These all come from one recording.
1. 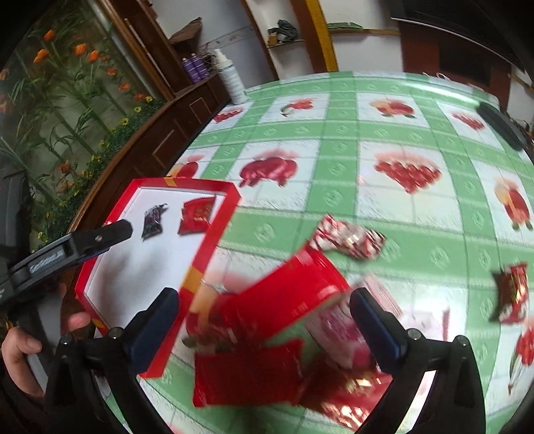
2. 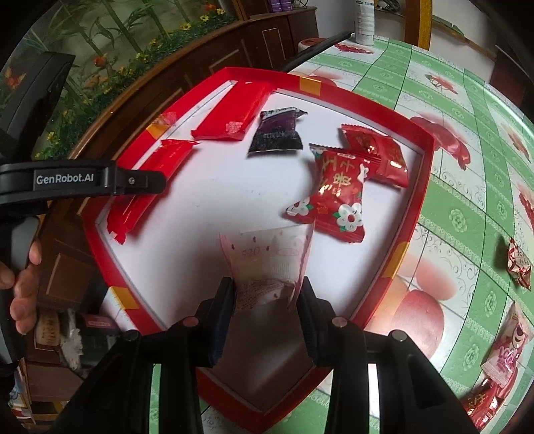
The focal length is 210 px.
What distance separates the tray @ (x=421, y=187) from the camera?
0.115 m.
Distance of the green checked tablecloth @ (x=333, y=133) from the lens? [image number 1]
0.284 m.
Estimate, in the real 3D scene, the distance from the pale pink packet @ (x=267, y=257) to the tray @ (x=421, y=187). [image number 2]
0.123 m.
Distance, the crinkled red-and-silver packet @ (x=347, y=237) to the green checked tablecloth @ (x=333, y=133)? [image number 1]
0.195 m.
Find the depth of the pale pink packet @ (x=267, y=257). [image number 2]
0.109 m.
